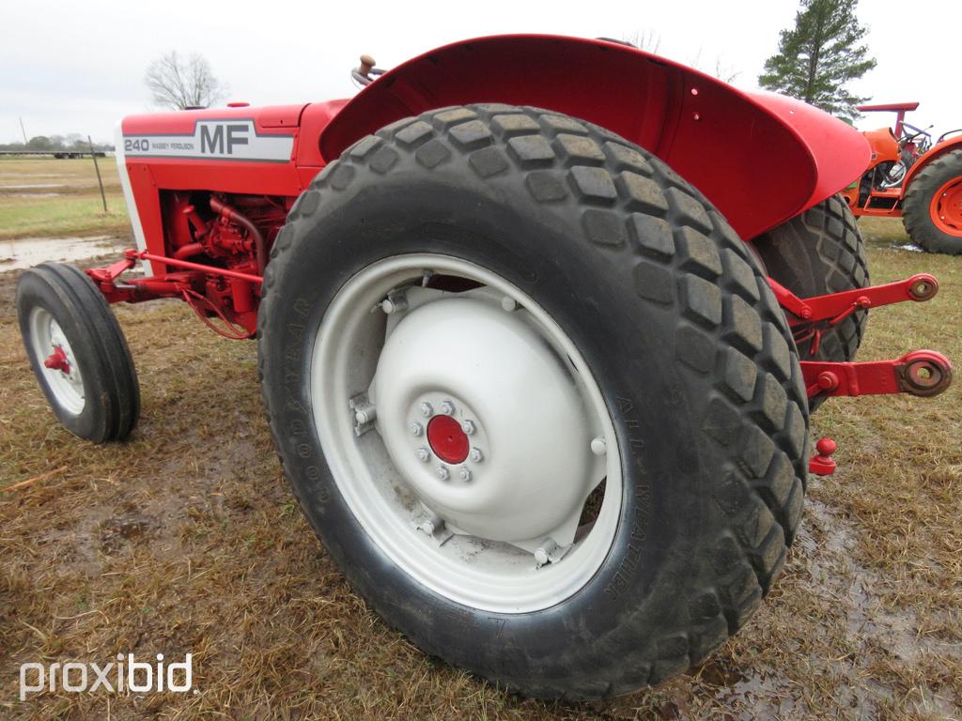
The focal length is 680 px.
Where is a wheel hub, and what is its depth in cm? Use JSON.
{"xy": [485, 421], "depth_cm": 128.4}
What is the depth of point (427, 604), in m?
1.424
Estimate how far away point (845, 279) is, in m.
1.767
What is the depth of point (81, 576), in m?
1.736
